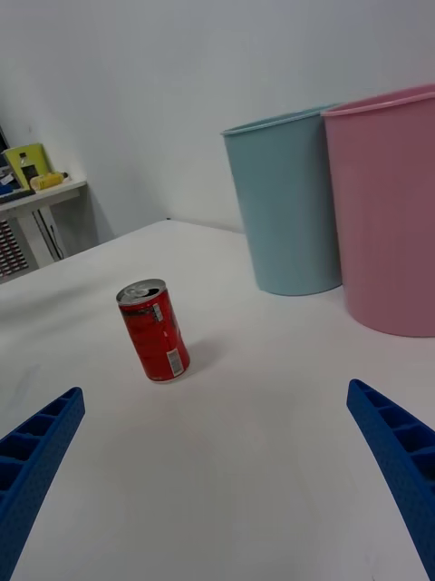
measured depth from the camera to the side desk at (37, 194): 1582 mm.
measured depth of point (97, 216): 1752 mm.
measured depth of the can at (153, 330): 355 mm.
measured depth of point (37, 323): 611 mm.
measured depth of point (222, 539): 230 mm.
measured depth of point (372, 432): 127 mm.
